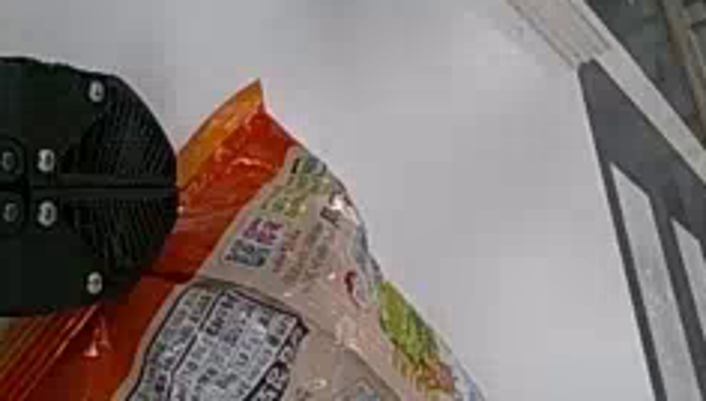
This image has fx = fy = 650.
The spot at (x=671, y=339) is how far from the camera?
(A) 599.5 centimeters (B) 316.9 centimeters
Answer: (B) 316.9 centimeters
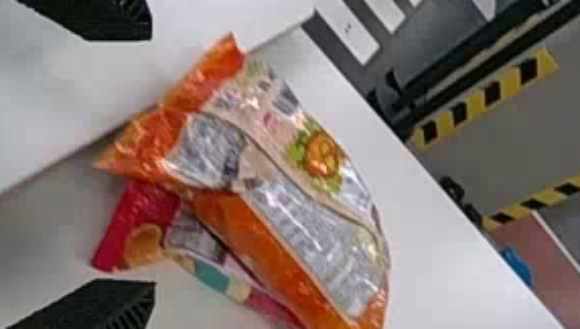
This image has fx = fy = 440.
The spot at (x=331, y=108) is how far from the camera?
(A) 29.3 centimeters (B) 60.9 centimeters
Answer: (B) 60.9 centimeters
